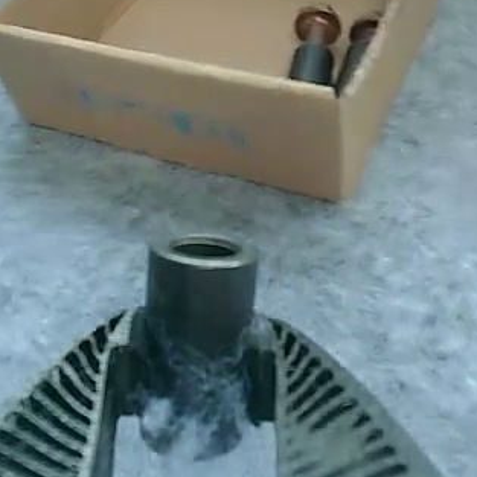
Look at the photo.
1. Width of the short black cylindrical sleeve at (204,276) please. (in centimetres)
1.7 centimetres
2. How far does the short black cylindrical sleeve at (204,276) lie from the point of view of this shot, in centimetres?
10.6 centimetres
